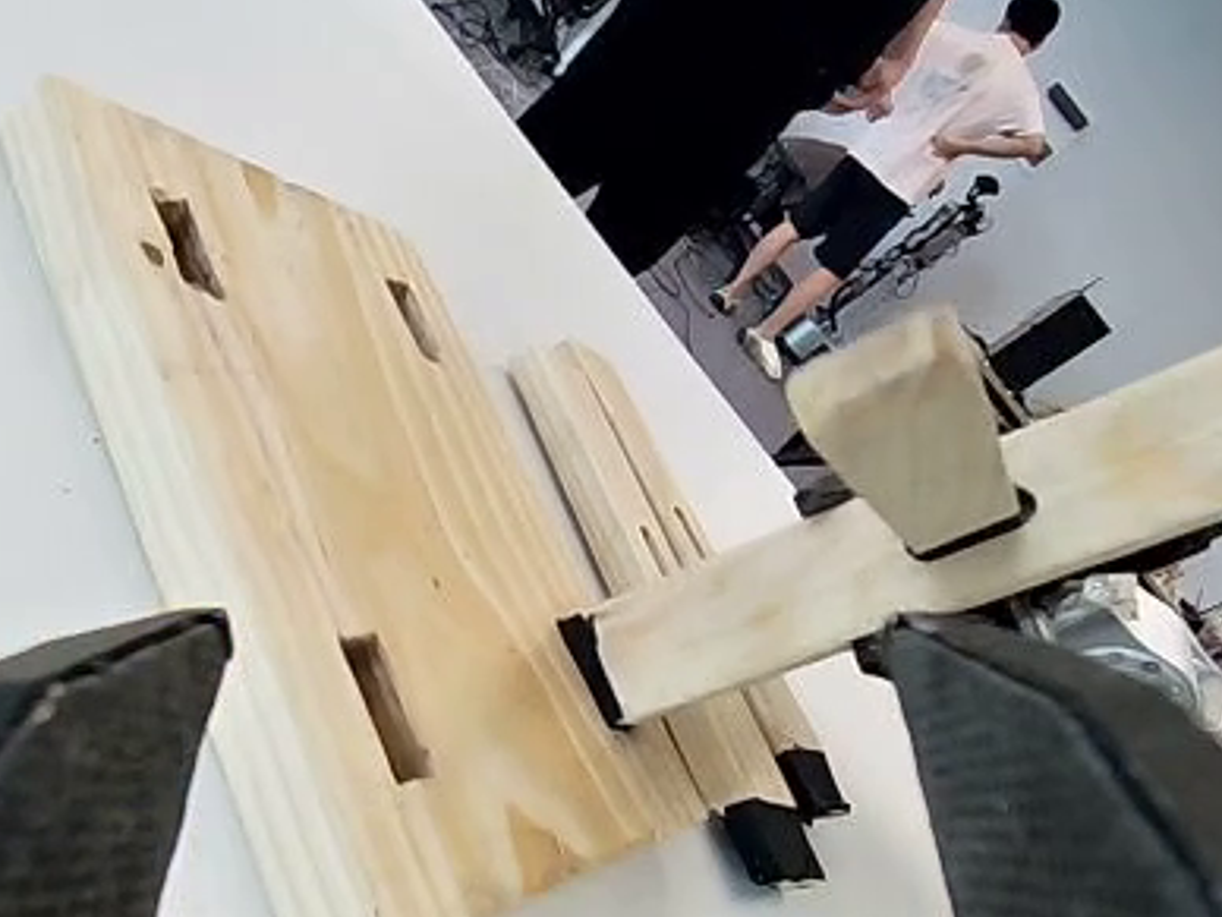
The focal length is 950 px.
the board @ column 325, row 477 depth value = 24.4 cm
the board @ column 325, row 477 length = 23.5 cm
